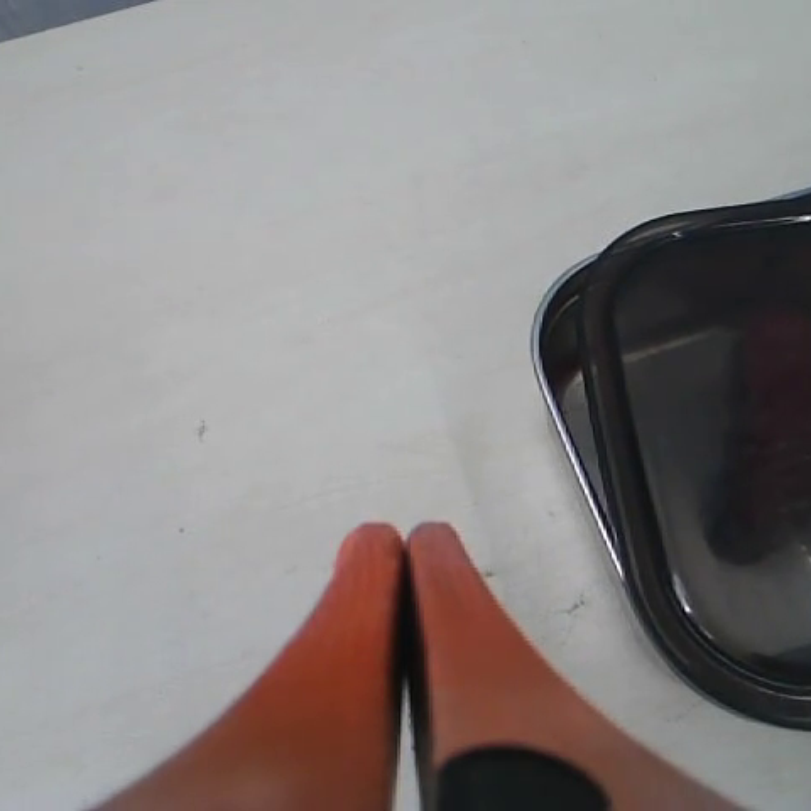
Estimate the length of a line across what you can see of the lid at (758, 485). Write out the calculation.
True size ≈ 16.2 cm
Endpoints: (758, 205), (758, 717)
Size in pixels = 717 - 205 = 512 px
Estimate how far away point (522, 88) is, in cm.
38.3
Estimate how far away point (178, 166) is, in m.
0.372
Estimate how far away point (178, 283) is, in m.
0.347
